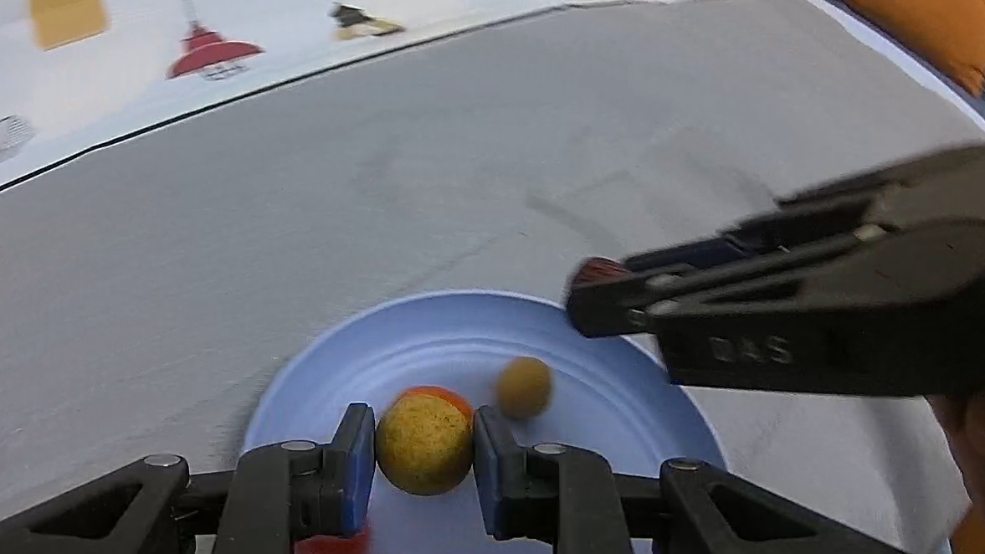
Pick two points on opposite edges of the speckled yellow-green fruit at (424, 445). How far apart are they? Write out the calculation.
Physical size ~ 2.7 cm
Endpoints: (424, 495), (426, 386)
Size in the image = sqrt((426 - 424)**2 + (495 - 386)**2) = 109 px
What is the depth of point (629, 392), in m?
0.273
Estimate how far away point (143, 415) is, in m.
0.245
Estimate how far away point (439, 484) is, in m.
0.141
